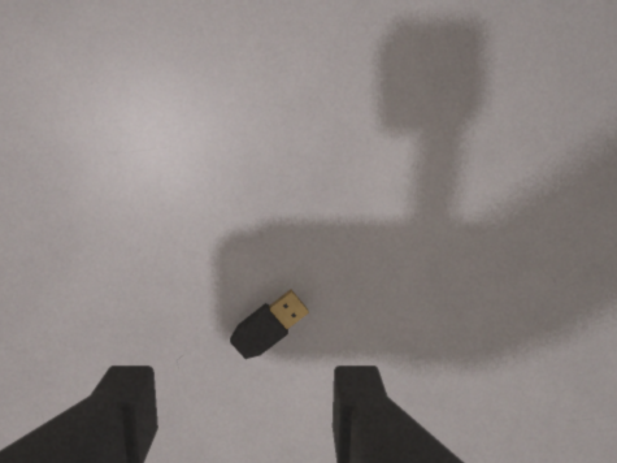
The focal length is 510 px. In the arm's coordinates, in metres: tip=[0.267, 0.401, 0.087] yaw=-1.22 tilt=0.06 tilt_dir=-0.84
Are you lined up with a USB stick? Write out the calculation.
USB stick: pixel (268, 325)
Going straight down, the gripper lands at: (252, 271)
Gap right in the image ≈ 0.006 m
Gap up in the image ≈ -0.020 m
Image right, in the arm's axes = (cos(yaw), sin(yaw)) = (cos(-1.22), sin(-1.22)) = (0.344, -0.939)
Image up, in the arm's axes = (-sin(yaw), cos(yaw)) = (0.939, 0.344)
Move = gap right * image right + gap up * image up = 0.006 * (0.344, -0.939) + (-0.020) * (0.939, 0.344) = (-0.017, -0.013) m
New position = tip + move = (0.267, 0.401) + (-0.017, -0.013) = (0.250, 0.388) m
Length of the move = sqrt((-0.017)^2 + (-0.013)^2) = 0.021 m
Lined up (within 0.02 m)? 0.021 >= 0.02, so no
